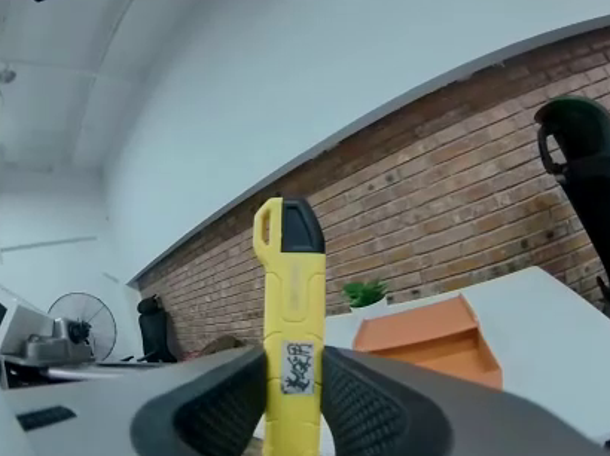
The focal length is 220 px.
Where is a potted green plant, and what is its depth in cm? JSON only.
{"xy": [365, 296], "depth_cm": 59.8}
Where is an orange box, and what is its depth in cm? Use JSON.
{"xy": [441, 337], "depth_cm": 35.4}
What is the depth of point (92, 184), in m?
2.613
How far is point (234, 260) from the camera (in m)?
1.446
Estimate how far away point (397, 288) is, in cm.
89.2
